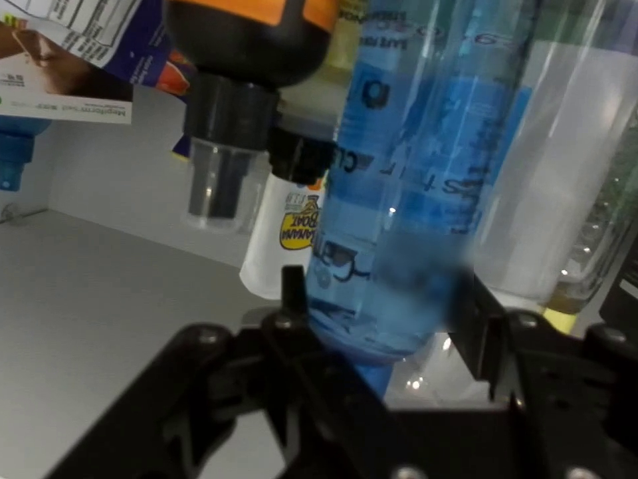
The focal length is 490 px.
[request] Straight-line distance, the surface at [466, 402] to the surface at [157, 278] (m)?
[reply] roughly 0.25 m
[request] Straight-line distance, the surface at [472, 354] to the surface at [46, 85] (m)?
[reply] roughly 0.28 m
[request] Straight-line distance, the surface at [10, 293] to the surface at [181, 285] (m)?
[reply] roughly 0.12 m
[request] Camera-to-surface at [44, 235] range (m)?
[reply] roughly 0.38 m
